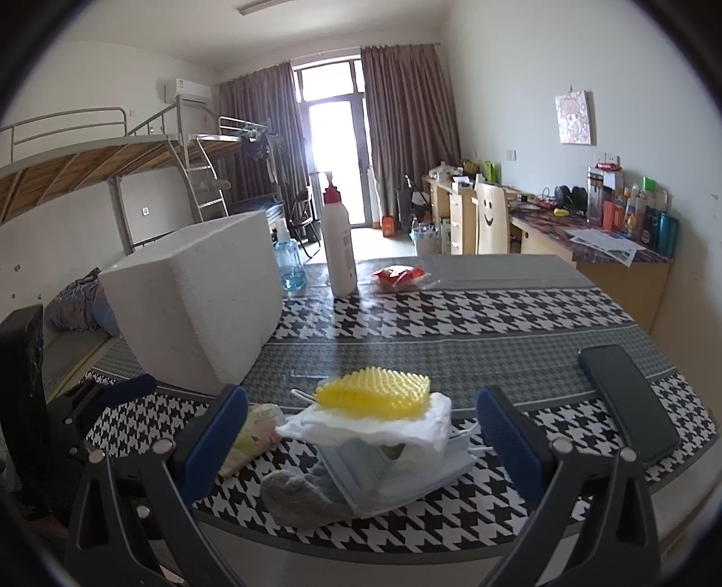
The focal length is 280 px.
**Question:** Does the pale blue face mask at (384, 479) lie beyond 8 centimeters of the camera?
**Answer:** yes

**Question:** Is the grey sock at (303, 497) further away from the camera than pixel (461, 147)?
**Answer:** no

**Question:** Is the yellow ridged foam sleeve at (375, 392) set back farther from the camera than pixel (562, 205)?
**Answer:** no

